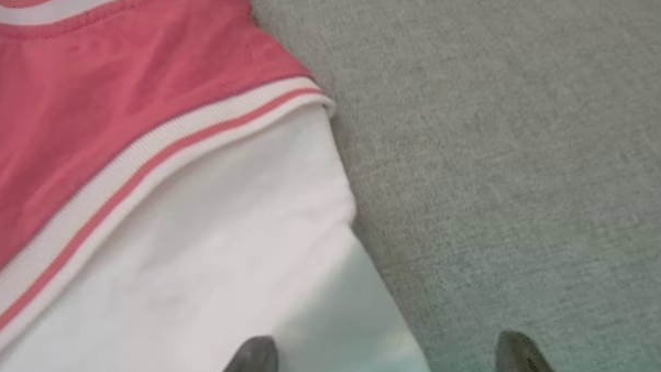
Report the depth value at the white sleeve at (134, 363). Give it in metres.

About 0.129 metres.

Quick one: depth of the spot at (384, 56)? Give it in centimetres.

19.2 centimetres or so.

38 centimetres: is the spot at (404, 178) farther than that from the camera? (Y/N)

N.

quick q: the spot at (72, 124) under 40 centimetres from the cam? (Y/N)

Y.

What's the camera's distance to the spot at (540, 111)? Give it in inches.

6.5 inches or so.

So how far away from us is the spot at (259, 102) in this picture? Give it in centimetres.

The depth is 16.8 centimetres.

